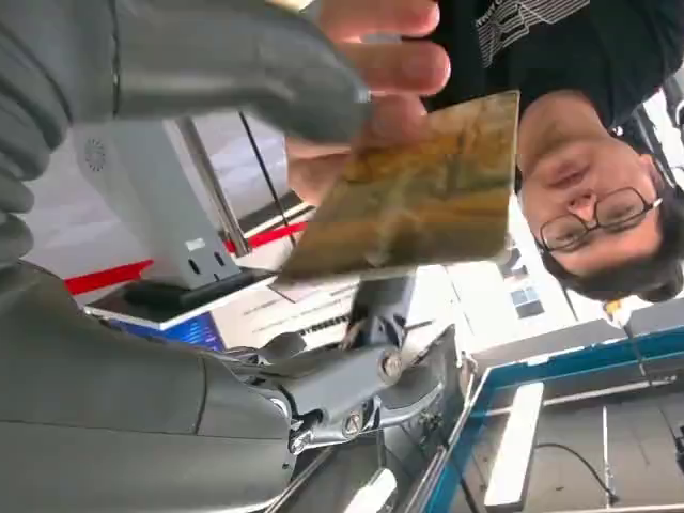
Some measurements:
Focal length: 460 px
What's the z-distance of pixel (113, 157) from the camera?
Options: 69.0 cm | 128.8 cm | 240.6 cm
128.8 cm
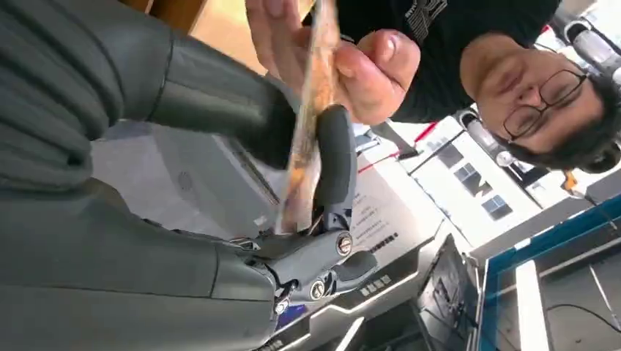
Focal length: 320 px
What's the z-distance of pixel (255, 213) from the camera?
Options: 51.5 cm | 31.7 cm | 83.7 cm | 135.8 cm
135.8 cm
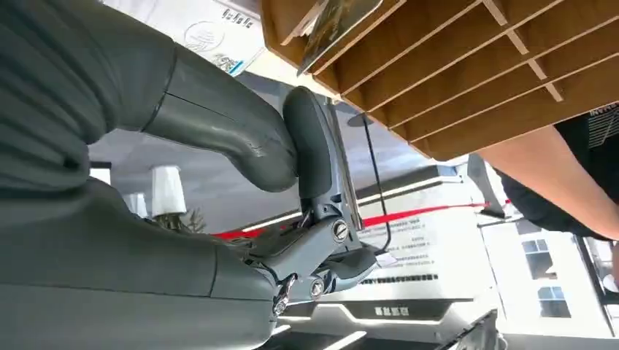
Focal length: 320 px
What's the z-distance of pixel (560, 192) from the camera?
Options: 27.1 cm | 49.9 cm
49.9 cm
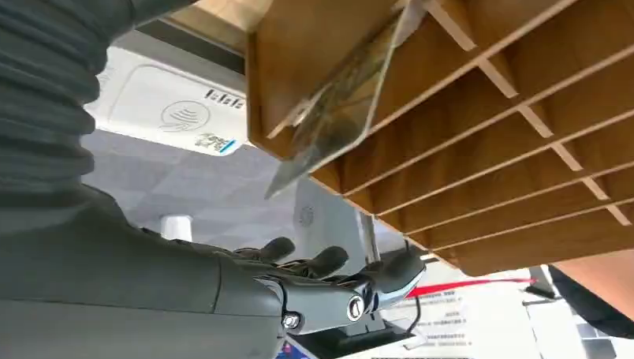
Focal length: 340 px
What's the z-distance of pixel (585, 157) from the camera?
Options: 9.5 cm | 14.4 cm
14.4 cm
